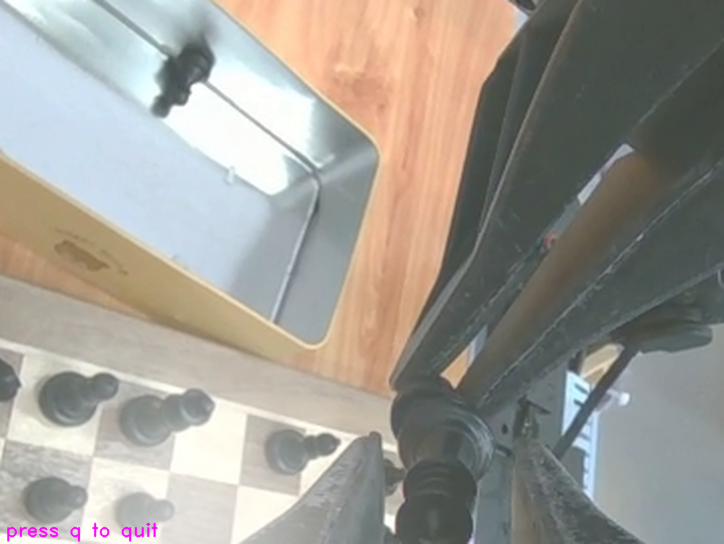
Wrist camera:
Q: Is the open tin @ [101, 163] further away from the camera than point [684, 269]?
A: yes
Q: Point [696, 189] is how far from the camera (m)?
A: 0.139 m
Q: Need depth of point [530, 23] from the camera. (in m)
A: 0.175 m
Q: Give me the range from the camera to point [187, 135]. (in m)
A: 0.408 m
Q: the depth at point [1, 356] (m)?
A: 0.304 m
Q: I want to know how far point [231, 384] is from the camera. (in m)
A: 0.361 m
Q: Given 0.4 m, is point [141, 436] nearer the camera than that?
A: yes
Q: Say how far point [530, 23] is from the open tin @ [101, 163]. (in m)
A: 0.244 m
